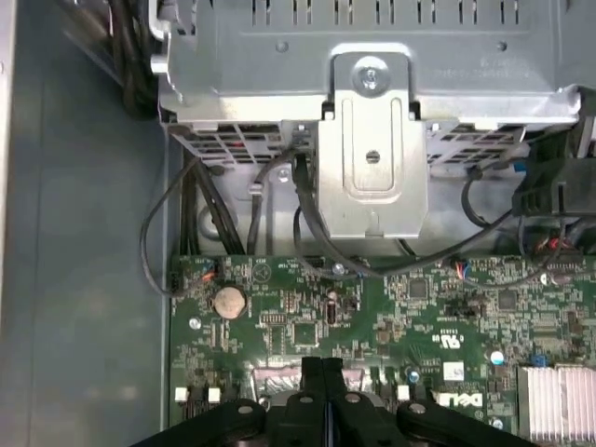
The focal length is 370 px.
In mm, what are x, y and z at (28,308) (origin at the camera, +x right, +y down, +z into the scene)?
(-81, 25, 111)

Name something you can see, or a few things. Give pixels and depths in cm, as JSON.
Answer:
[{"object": "coin battery", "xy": [229, 301], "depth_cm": 23.7}]

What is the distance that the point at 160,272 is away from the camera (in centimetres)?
23.2

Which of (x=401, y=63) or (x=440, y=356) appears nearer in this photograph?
(x=401, y=63)

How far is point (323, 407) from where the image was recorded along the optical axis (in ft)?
0.342

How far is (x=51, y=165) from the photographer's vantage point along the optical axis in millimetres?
124

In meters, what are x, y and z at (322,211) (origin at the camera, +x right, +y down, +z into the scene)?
(0.012, -0.007, 0.163)

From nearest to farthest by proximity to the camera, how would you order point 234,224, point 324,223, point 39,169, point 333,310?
point 39,169
point 324,223
point 333,310
point 234,224

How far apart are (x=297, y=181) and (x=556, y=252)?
0.574 ft

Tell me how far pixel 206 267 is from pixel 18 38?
161 millimetres

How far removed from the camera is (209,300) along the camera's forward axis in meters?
0.236

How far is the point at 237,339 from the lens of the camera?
9.49 inches

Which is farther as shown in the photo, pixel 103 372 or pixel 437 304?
pixel 437 304

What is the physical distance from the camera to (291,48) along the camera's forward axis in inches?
6.60

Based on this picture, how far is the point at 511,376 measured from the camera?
0.236m

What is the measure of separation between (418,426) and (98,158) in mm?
157

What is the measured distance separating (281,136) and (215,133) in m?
0.034

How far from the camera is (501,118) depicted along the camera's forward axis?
16.8 cm
